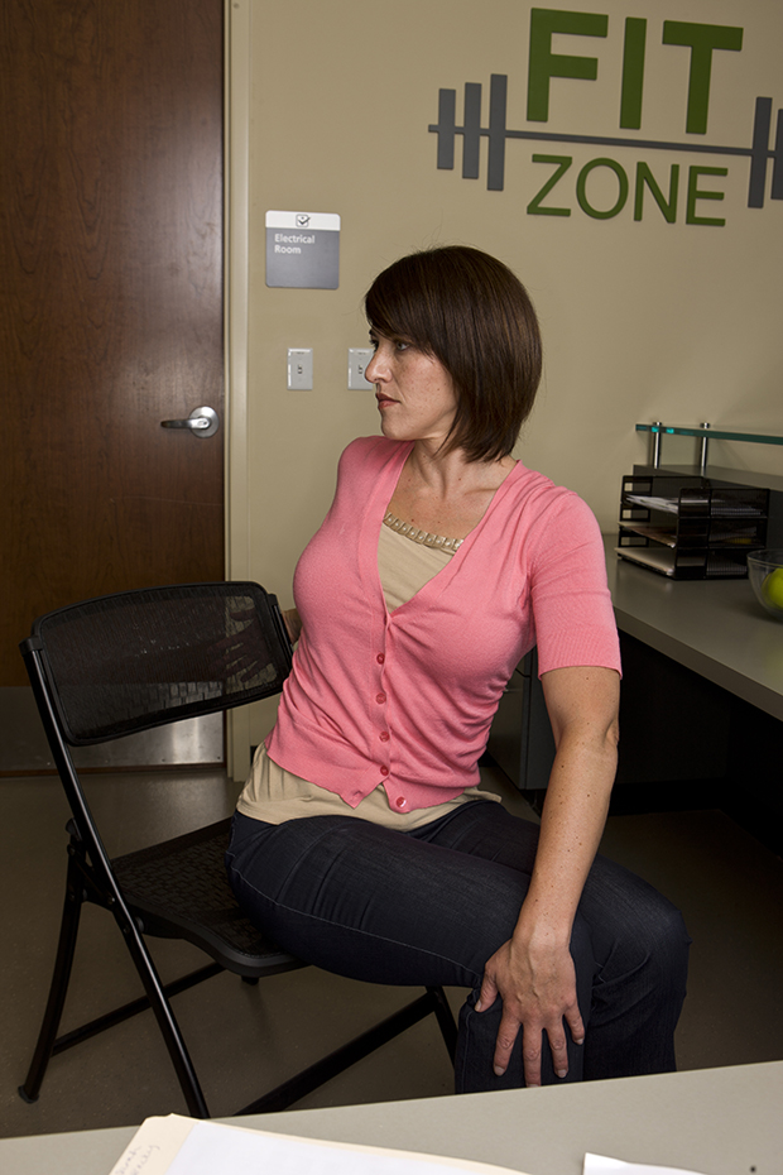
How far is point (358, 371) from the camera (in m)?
2.79
